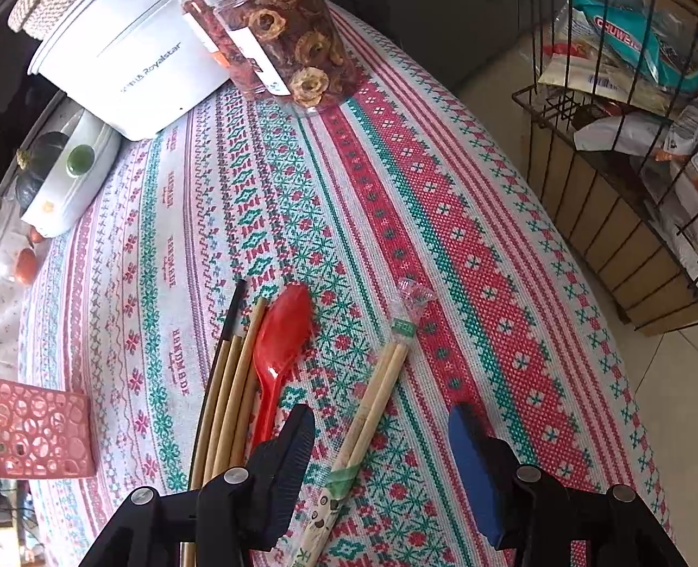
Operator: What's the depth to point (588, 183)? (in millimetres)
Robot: 255 mm
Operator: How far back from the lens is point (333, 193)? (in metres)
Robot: 0.173 m
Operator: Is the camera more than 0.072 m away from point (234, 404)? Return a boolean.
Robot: true
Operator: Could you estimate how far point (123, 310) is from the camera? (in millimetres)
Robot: 210 mm
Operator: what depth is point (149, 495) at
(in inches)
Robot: 2.4 in
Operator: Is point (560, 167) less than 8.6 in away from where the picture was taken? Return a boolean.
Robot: false
